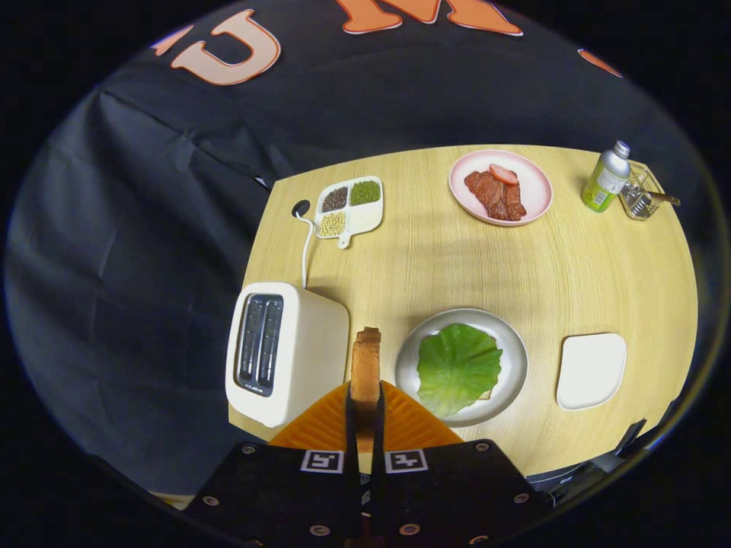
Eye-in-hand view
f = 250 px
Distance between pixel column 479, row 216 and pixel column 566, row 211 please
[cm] About 19.1 cm apart.
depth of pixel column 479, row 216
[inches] 15.6 in.
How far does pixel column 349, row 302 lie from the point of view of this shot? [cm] The camera is 45.1 cm from pixel column 349, row 302.
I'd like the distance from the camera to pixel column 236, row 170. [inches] 31.7 in, roughly.
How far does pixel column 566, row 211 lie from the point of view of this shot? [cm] Close to 34.7 cm.
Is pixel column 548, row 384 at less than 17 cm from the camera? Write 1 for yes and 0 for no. 0
